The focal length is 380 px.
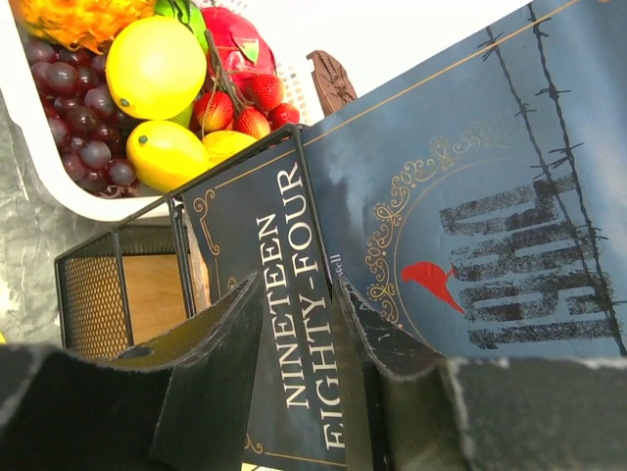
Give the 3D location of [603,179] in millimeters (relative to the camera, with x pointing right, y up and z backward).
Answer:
(76, 15, -99)

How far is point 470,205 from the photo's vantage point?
121mm

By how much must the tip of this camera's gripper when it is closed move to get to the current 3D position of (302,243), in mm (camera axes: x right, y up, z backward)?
(2, 15, -18)

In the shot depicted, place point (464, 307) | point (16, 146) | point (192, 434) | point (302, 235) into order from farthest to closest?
point (16, 146), point (302, 235), point (464, 307), point (192, 434)

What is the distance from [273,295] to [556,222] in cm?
11.6

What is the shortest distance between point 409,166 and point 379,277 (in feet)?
0.136

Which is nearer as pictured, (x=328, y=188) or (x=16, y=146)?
(x=328, y=188)

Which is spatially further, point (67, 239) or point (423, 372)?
point (67, 239)

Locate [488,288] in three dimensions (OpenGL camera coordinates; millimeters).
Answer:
(55, -16, -118)

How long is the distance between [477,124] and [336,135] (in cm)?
5.4

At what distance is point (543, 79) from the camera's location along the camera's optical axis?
107mm

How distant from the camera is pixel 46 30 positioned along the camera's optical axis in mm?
266

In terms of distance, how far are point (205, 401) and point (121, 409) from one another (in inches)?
1.07

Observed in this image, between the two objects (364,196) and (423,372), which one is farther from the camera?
(364,196)

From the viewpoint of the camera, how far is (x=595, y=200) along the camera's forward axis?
0.101m

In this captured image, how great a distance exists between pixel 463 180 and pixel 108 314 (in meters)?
0.241

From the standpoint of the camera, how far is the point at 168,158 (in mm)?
299

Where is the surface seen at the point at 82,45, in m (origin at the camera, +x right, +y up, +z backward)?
(-0.174, 0.145, -0.287)

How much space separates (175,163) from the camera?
0.305 meters

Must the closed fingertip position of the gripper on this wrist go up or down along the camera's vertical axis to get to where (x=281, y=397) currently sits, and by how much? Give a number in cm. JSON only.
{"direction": "down", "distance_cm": 5.5}

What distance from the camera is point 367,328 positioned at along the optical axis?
0.302 feet

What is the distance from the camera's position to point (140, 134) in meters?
0.287

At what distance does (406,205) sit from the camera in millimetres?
135

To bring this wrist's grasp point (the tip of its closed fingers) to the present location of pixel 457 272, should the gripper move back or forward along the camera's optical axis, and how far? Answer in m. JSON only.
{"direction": "back", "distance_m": 0.025}

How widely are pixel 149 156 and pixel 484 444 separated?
0.307m

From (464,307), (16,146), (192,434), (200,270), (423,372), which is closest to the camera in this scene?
(423,372)

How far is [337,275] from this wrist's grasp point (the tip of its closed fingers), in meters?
0.017
